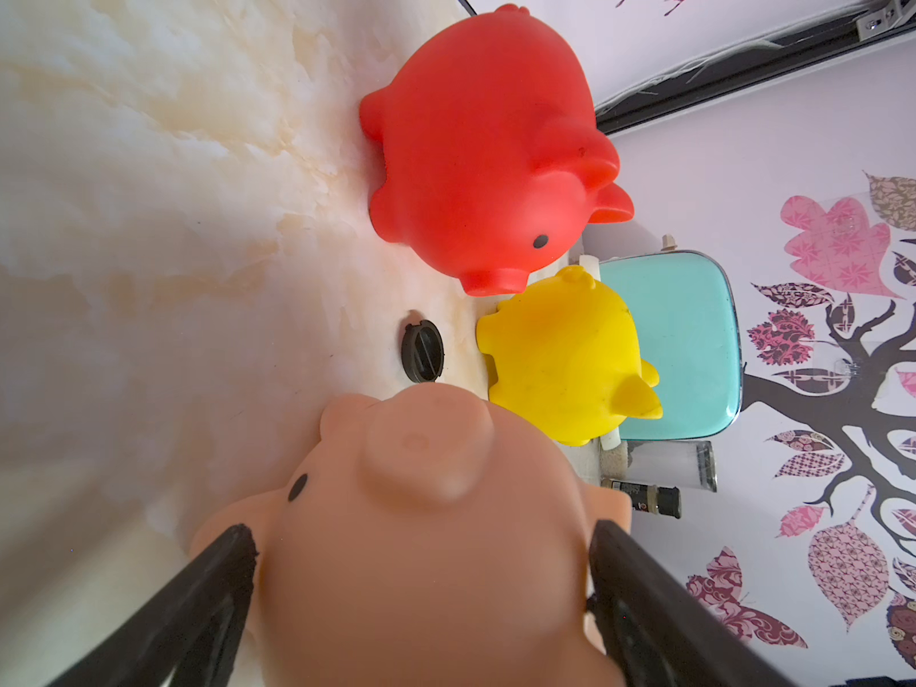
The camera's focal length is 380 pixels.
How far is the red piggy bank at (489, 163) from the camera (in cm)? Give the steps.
Real size ~ 10.8 cm
Edges: (415, 53), (554, 260)
Apparent size = sqrt((554 - 415)**2 + (260 - 53)**2) = 249 px
Depth = focal length * real size / apparent size = 380 * 10.8 / 249 = 16.5 cm
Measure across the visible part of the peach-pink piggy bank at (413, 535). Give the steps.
Real size ~ 10.9 cm
Edges: (196, 535), (591, 535)
Apparent size = 591 - 196 = 395 px
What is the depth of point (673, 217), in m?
0.698
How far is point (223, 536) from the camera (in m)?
0.087
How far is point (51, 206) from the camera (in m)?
0.094
